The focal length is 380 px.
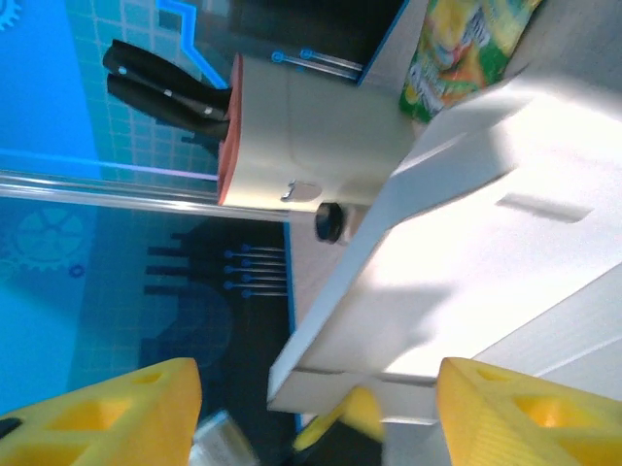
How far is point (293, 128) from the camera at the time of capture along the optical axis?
1.207 feet

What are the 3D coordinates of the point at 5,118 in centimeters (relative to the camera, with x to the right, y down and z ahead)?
(-51.6, -19.8, 63.2)

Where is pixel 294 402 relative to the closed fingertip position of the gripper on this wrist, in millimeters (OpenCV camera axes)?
(-14, 82, 174)

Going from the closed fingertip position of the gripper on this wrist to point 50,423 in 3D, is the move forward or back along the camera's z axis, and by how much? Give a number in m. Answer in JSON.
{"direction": "back", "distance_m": 0.029}

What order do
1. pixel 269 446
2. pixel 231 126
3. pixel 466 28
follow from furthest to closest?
pixel 269 446
pixel 231 126
pixel 466 28

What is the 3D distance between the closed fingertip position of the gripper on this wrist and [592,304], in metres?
0.216

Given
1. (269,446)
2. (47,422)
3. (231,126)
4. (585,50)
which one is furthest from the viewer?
(269,446)

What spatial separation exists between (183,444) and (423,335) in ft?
0.609

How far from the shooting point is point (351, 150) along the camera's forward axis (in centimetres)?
38.8

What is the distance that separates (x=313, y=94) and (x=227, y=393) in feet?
1.943

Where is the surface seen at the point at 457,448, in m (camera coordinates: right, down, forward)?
(0.032, 0.046, 0.083)

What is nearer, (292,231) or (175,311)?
(175,311)

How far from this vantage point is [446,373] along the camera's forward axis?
8.7cm

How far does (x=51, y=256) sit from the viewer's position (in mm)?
733

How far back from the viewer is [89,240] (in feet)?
2.526

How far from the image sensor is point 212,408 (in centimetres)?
71.7

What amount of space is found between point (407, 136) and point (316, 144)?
11.9 centimetres

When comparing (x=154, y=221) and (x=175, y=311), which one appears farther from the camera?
(x=154, y=221)

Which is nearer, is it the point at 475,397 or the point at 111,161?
the point at 475,397

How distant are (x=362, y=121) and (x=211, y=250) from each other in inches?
21.47

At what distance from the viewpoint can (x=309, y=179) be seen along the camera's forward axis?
0.394 metres

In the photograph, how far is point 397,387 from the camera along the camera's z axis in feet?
0.941

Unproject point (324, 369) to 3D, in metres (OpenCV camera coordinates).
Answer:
(0.008, 0.094, 0.269)

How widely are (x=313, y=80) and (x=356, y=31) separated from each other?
0.642ft

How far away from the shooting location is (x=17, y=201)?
29.66 inches

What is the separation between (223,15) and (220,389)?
64.1cm

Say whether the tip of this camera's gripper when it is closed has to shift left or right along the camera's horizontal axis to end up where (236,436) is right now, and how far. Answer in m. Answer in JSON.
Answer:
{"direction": "left", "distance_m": 0.048}
